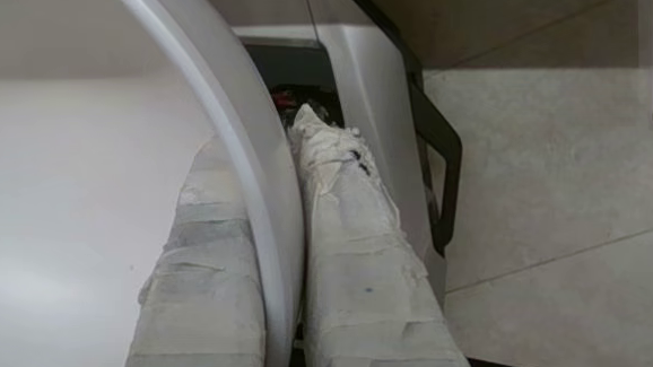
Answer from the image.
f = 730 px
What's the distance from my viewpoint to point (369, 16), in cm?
89.1 cm
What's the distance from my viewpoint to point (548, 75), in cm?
109.8 cm
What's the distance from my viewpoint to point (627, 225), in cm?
114.1 cm
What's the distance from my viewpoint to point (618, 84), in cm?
108.6 cm
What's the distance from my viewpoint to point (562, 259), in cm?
117.4 cm
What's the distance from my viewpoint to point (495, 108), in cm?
112.4 cm
